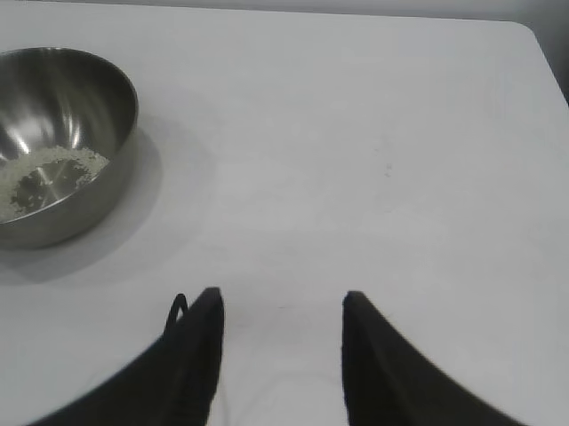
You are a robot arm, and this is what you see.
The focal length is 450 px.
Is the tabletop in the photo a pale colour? Yes, it is.
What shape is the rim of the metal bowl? Round
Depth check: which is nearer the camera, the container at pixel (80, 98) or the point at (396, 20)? The container at pixel (80, 98).
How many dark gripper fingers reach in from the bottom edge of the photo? There are two dark gripper fingers.
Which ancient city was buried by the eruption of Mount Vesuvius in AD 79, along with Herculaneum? The city was Pompeii.
